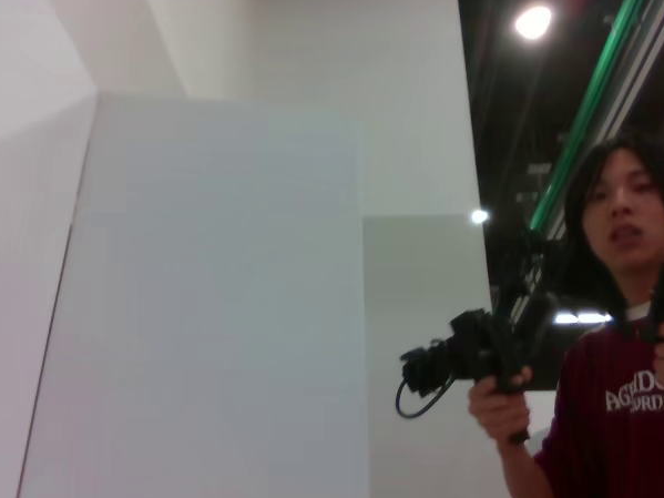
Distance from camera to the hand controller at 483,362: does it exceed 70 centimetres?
yes
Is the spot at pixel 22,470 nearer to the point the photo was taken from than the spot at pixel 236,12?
yes
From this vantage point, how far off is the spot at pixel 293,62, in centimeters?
240 centimetres
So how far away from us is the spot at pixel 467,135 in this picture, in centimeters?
225 centimetres
